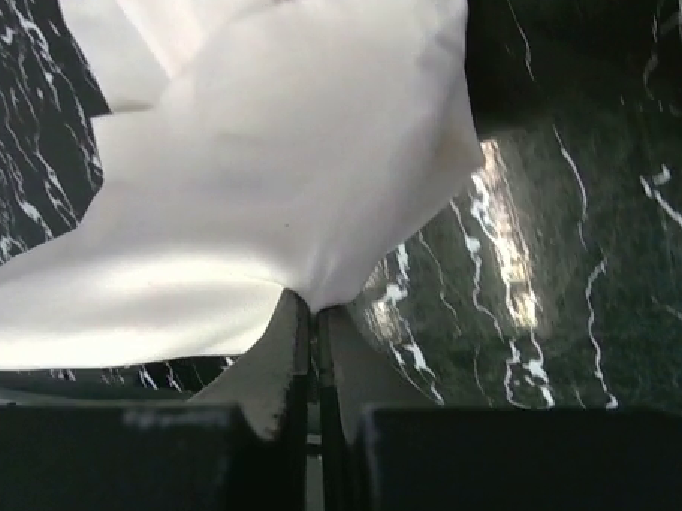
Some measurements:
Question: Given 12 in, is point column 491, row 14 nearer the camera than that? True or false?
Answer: True.

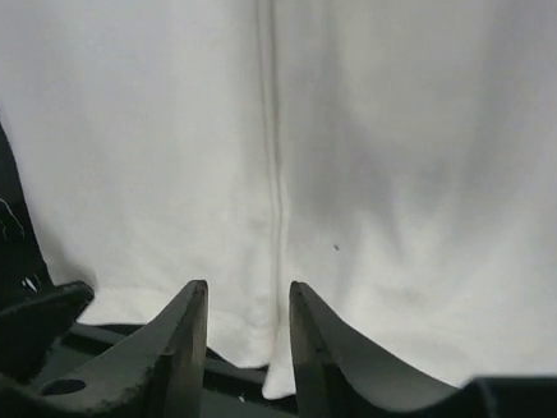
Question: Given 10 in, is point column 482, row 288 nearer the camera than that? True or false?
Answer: True.

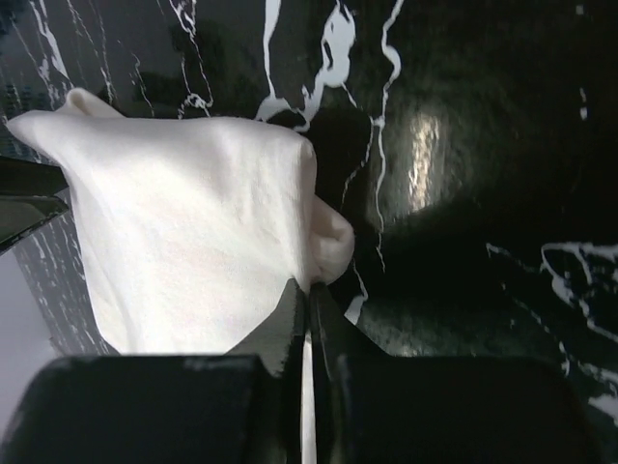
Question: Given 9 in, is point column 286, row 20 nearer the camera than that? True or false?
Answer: True.

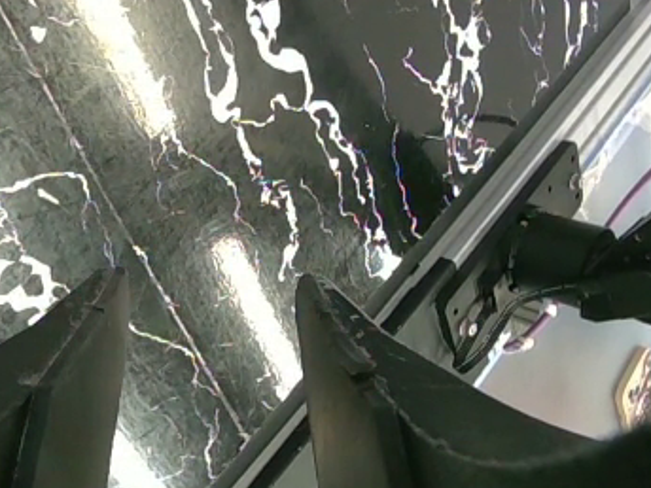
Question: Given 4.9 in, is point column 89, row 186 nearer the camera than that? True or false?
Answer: False.

